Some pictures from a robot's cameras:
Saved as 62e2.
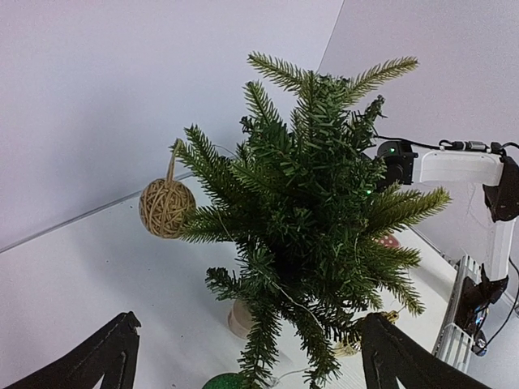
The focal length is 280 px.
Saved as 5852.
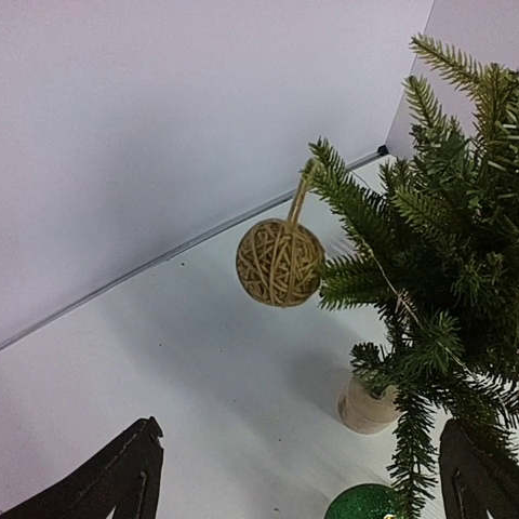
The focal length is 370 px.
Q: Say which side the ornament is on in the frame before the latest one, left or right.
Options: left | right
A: left
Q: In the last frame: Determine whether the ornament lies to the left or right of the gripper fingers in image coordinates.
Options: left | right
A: right
